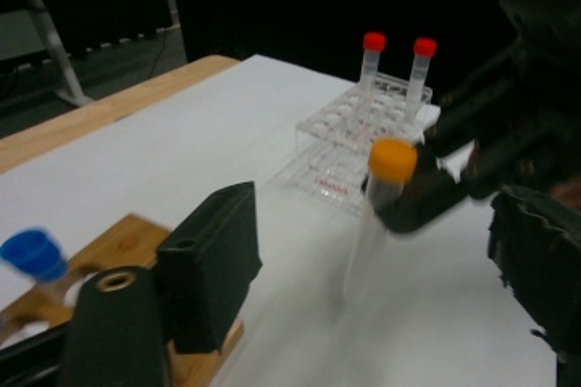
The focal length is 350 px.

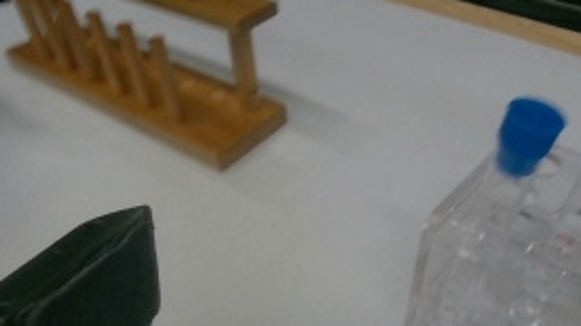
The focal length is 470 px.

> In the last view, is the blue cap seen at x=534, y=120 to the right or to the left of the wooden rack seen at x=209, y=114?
right
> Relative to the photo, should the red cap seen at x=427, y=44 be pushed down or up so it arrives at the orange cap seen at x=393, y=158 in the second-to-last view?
down
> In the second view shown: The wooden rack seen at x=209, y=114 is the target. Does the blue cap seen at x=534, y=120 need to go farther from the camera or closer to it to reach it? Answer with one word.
farther
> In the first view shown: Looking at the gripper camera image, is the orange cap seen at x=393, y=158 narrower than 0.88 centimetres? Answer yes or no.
no
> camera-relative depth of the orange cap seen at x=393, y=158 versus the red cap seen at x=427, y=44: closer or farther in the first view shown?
closer
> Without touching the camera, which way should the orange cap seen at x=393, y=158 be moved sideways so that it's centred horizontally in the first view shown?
left
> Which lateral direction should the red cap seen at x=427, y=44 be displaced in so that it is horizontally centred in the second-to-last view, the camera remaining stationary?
left
